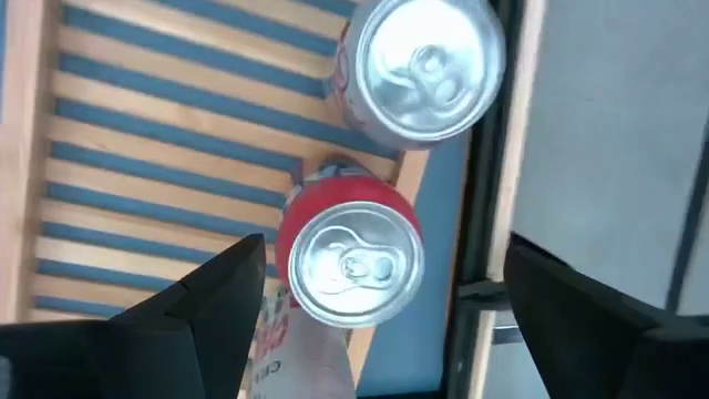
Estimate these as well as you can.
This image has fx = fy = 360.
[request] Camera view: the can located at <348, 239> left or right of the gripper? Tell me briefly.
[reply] Aligning the TCP with the can located at <348, 239> requires a shift to the left.
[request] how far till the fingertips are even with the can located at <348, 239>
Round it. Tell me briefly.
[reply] The approach-axis offset between the TCP and the can located at <348, 239> is 0.03 meters.
